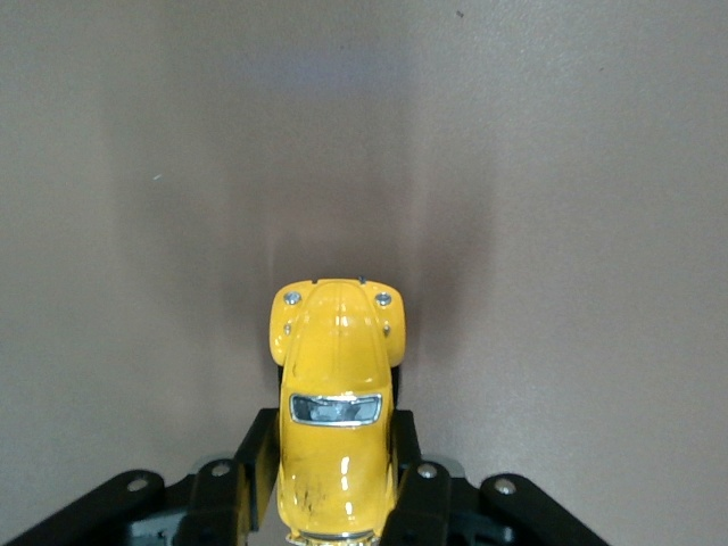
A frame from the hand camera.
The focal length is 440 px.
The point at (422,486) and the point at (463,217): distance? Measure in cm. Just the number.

8.7

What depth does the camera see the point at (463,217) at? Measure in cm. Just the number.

15.3

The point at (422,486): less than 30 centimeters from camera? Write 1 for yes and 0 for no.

1

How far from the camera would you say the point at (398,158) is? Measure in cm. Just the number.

15.2

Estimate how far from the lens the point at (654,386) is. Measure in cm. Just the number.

15.8

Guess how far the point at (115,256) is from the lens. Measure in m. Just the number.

0.169

